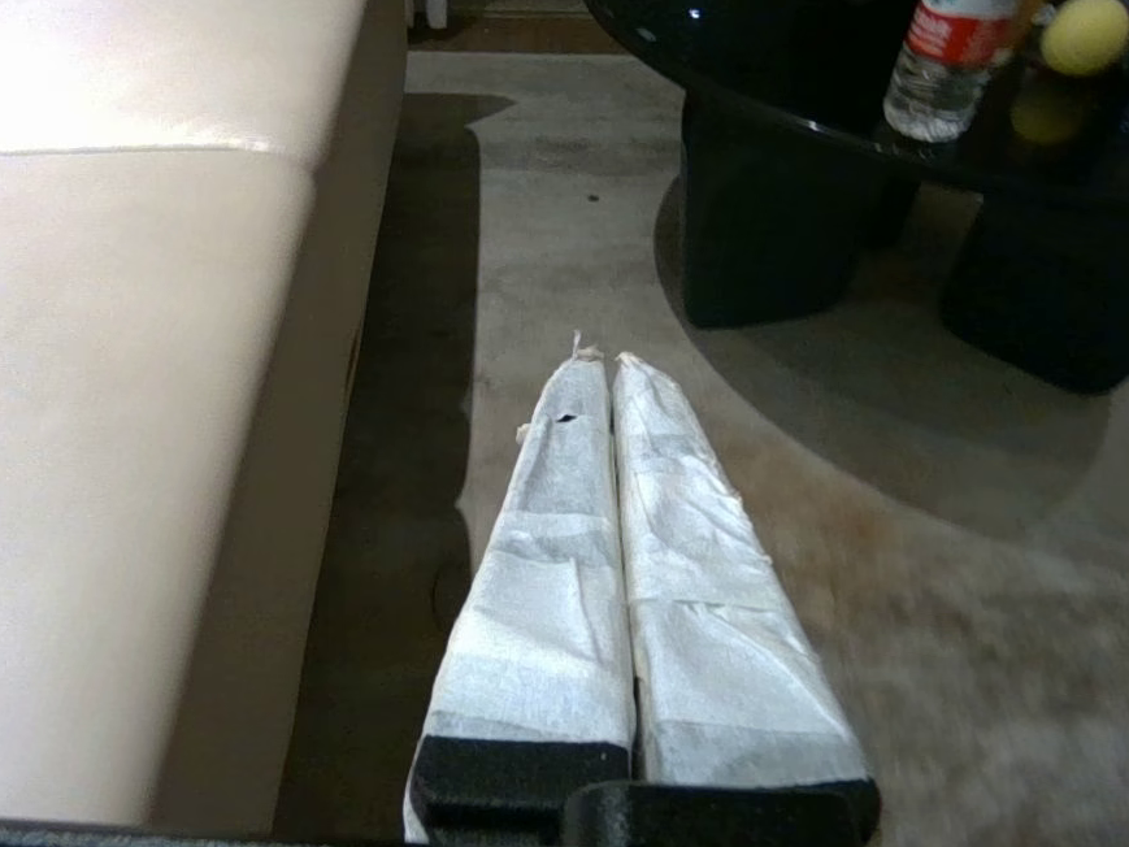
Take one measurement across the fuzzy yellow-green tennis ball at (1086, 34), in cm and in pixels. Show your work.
True size ~ 6.4 cm
Opposite edges: (1056, 15), (1118, 56)
Apparent size = sqrt((1118 - 1056)**2 + (56 - 15)**2) = 74 px
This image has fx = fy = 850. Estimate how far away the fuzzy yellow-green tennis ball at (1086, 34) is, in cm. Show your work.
Depth = focal length * true size / apparent size = 850 * 6.4 / 74 = 73.5 cm
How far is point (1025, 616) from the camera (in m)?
0.85
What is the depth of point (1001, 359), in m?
1.14
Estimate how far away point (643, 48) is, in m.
0.79
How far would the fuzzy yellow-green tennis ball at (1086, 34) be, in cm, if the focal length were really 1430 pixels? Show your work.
Depth = focal length * true size / apparent size = 1430 * 6.4 / 74 = 123.7 cm
